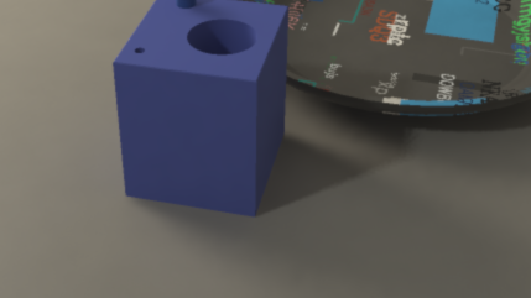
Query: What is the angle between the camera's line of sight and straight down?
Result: about 53 deg
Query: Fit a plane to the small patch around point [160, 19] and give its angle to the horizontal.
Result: about 0 deg
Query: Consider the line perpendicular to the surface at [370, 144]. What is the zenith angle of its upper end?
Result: about 0 deg
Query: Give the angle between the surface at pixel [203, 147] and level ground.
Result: about 90 deg
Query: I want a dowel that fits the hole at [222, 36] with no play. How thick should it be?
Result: about 33 millimeters
